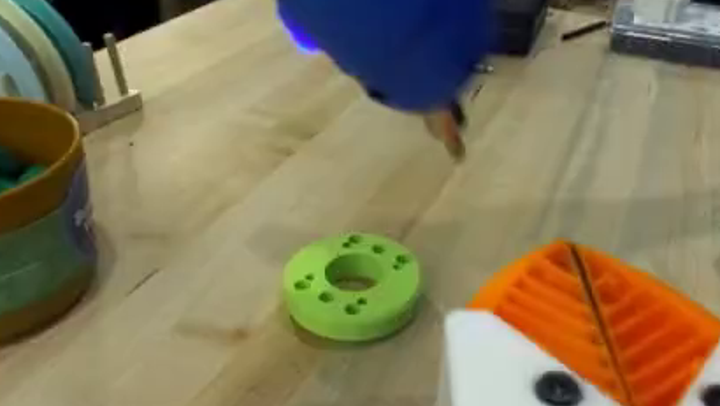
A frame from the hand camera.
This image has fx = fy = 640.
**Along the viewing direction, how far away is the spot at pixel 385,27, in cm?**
Close to 13.8 cm.

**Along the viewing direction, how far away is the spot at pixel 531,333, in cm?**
Close to 13.0 cm.

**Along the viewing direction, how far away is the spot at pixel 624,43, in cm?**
Close to 79.1 cm.

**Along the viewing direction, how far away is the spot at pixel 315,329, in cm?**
Close to 38.2 cm.

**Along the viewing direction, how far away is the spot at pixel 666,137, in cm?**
Close to 60.8 cm.

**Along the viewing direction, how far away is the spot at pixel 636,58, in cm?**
Close to 78.2 cm.

